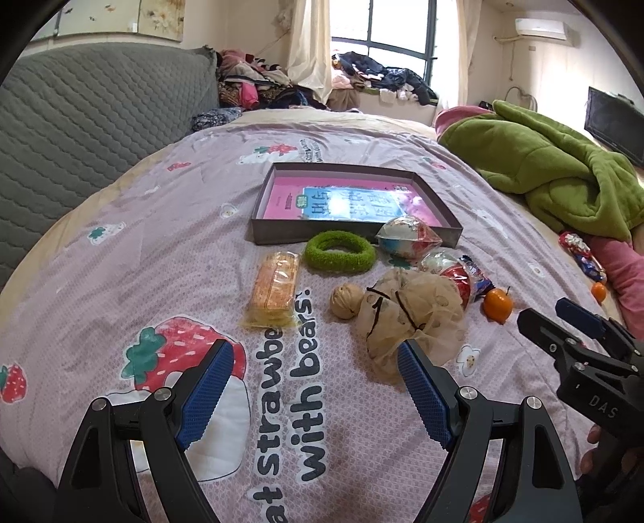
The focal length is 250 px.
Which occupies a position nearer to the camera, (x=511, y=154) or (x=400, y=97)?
(x=511, y=154)

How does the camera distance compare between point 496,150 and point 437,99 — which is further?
point 437,99

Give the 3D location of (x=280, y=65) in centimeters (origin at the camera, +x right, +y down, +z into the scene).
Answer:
(-37.6, -209.4, 178.9)

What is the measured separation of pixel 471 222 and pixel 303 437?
0.435m

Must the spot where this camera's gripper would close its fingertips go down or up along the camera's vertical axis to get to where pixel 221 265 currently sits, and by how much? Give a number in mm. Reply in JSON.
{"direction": "up", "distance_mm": 47}

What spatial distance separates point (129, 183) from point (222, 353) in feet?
2.110

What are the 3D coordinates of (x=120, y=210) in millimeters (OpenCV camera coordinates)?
(-379, -126, 355)

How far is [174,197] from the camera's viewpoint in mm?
394

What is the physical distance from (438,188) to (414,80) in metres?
2.729

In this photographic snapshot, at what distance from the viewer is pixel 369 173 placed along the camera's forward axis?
475 mm

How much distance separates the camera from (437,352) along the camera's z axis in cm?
15.7

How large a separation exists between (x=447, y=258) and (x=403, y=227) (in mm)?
71

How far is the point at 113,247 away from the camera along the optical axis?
0.278 meters

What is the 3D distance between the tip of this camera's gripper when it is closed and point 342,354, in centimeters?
6.7

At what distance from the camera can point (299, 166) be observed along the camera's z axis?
464mm

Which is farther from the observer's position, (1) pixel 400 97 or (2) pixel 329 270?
(1) pixel 400 97

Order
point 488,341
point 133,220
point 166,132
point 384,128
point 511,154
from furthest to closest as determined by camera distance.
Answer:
point 384,128 > point 166,132 > point 511,154 > point 133,220 > point 488,341

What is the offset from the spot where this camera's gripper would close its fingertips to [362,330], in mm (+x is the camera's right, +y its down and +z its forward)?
(36, 9, 64)

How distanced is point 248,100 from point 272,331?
5.954ft

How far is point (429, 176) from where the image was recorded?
1.772 ft

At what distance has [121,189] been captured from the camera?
448 millimetres

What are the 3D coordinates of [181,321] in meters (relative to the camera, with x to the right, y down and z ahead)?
(-0.127, 0.043, 0.204)

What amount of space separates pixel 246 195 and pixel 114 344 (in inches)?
12.33

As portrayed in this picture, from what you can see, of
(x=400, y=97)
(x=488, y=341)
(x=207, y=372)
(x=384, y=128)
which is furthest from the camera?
(x=400, y=97)

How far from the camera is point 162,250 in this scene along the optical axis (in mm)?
280

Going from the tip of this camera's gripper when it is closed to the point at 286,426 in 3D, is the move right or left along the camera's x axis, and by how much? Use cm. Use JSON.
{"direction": "left", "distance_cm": 2.2}

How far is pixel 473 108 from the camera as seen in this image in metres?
0.643
